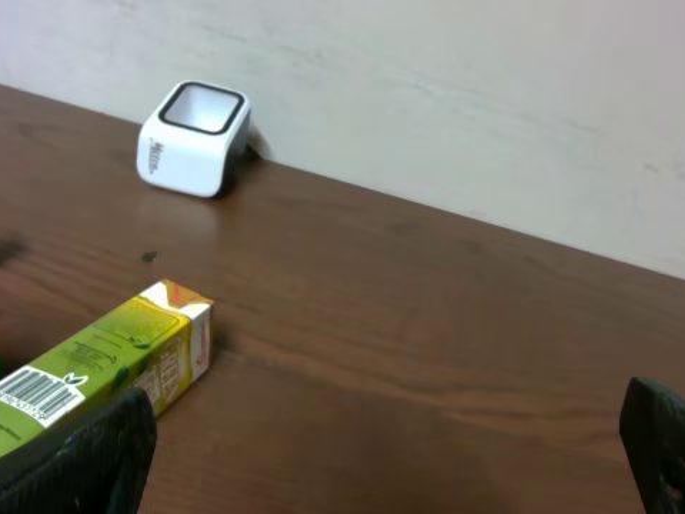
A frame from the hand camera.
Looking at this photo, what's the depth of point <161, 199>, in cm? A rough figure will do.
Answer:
48 cm
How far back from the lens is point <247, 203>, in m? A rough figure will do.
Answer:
0.51 m
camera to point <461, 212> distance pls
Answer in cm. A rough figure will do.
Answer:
62 cm
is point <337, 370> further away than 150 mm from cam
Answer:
Yep
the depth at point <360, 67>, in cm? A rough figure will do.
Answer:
55 cm
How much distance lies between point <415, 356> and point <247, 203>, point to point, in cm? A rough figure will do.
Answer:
26 cm
